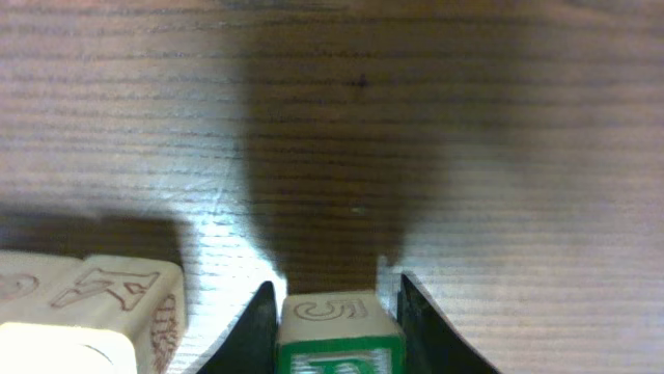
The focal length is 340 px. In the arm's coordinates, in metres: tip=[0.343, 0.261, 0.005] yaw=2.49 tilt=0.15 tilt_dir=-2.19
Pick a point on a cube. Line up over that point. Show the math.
Cube: pixel (339, 337)
Spot straight below the gripper: (328, 308)
Error right in the picture ~ 0.002 m
Error up in the picture ~ 0.007 m, after correcting for the viewing angle (in raw pixels, the point is below the landing spot)
Picture right, in the arm's axes = (cos(yaw), sin(yaw)) = (cos(2.49), sin(2.49)) = (-0.795, 0.606)
Picture up, in the arm's axes = (-sin(yaw), cos(yaw)) = (-0.606, -0.795)
Move = error right * picture right + error up * picture up = 0.002 * (-0.795, 0.606) + 0.007 * (-0.606, -0.795) = (-0.006, -0.004) m
New position = tip + move = (0.343, 0.261) + (-0.006, -0.004) = (0.337, 0.257) m
Distance to move = sqrt((-0.006)**2 + (-0.004)**2) = 0.007 m
Lined up before moving (within 0.02 m)? 0.007 < 0.02, so yes
